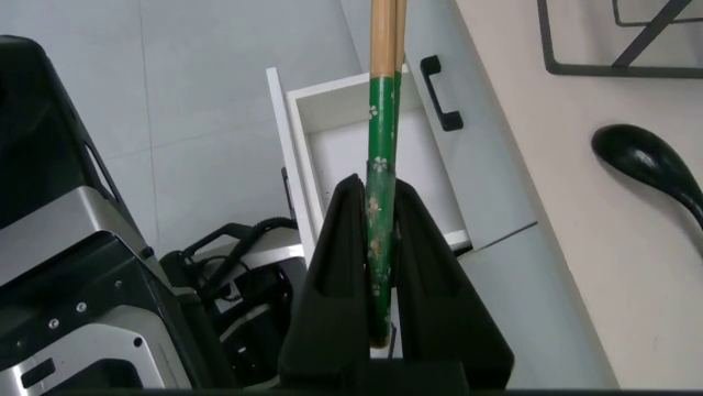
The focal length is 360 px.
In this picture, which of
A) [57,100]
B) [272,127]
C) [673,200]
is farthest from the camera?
[272,127]

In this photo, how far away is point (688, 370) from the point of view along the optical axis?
0.230 metres

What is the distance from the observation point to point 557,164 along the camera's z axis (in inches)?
10.74

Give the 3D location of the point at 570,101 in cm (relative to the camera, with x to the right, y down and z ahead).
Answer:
(18.1, -8.0, 28.7)

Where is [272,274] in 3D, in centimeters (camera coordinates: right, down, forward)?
(-18.3, 18.2, 86.3)

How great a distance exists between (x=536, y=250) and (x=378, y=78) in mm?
286

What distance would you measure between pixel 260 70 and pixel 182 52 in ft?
1.025

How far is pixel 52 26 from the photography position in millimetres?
1369

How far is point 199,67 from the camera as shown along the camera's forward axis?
1.254 metres

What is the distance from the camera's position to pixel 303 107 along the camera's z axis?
64.6 cm

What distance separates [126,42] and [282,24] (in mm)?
597

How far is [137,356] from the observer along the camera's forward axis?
0.288 m

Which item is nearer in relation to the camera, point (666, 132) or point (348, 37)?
point (666, 132)

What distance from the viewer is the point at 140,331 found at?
0.967ft

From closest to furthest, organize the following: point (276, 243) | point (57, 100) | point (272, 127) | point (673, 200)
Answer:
1. point (673, 200)
2. point (57, 100)
3. point (276, 243)
4. point (272, 127)

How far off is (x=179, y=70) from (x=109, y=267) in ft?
3.744

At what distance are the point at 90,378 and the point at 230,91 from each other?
107.8 centimetres

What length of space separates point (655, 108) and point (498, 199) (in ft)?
0.490

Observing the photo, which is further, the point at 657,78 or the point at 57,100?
the point at 57,100

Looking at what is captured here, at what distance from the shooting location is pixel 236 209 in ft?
3.681

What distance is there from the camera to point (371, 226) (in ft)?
0.330

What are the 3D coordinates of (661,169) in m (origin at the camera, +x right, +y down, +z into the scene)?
(0.216, -0.020, 0.242)

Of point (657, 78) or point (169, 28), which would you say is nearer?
point (657, 78)
